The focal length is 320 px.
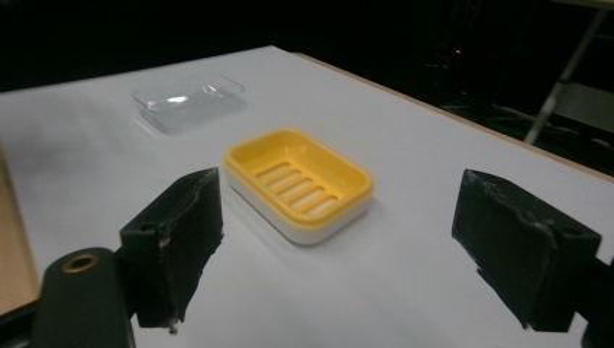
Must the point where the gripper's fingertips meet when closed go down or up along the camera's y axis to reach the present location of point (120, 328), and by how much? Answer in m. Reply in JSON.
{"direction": "down", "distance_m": 0.017}

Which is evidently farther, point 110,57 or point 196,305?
point 110,57

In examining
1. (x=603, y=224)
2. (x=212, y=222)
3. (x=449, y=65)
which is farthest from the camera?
(x=449, y=65)

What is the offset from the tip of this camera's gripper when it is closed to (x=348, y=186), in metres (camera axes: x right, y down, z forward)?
(0.031, 0.006, 0.190)

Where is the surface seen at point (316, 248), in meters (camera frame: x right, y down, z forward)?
(0.008, 0.063, 0.263)

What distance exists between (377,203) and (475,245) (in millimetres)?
231

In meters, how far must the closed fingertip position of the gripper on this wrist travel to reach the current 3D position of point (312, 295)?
0.142

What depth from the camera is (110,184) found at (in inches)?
12.17

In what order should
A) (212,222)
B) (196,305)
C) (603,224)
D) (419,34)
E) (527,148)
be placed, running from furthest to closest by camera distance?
(419,34) → (527,148) → (603,224) → (196,305) → (212,222)

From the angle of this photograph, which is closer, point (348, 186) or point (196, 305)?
point (196, 305)

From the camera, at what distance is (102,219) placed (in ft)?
0.895

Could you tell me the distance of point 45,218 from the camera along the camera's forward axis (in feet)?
0.889

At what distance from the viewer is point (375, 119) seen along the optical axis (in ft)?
1.490

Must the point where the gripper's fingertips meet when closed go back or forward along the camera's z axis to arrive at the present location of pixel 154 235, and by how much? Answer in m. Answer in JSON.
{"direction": "back", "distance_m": 0.049}

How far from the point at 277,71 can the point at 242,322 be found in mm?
473

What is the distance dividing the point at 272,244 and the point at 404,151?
0.217 meters

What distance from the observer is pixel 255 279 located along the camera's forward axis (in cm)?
23.7

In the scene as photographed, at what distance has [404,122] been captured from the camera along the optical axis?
454 mm

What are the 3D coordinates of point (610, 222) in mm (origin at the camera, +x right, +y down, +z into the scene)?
(301, 48, 310)

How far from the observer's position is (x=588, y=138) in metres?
1.737

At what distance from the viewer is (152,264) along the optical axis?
0.065 meters

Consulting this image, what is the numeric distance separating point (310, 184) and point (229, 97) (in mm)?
244

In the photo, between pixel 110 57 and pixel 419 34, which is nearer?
pixel 110 57

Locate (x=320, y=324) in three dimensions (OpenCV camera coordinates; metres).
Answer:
(0.010, 0.102, 0.212)

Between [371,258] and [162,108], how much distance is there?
355 millimetres

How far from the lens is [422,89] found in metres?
1.685

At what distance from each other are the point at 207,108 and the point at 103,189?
19.2 cm
